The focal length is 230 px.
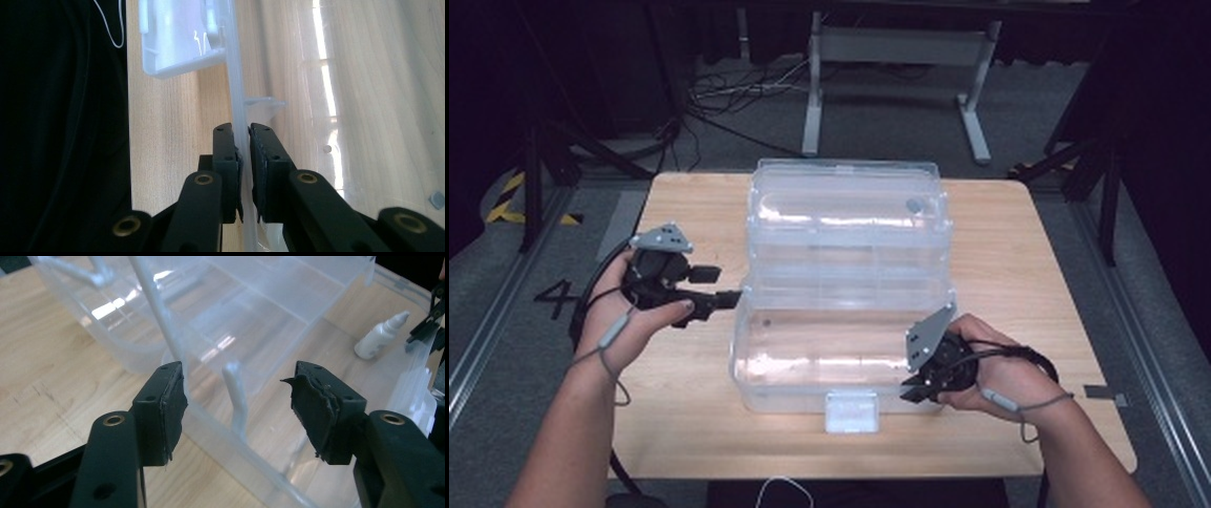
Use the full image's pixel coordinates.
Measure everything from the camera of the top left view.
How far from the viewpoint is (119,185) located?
0.236 m

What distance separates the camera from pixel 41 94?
0.185 metres

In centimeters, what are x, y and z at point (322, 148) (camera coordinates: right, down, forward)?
(8.0, 1.7, 18.0)

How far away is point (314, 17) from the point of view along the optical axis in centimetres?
19.4

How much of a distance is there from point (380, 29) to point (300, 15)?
68 mm

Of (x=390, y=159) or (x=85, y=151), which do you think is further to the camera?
(x=85, y=151)

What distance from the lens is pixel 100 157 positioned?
0.217 m

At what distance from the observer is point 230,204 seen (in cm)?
7.2

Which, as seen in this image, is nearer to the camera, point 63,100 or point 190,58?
point 190,58

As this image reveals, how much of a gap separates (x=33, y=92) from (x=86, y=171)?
79 mm

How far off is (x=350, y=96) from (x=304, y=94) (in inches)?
1.48

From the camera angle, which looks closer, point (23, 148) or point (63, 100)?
point (23, 148)

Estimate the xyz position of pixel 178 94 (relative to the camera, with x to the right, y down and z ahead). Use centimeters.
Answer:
(-3.5, -2.7, 19.0)

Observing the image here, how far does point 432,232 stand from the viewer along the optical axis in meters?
0.048

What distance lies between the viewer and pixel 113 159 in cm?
22.8

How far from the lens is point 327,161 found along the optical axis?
179 mm

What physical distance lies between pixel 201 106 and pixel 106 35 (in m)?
0.160
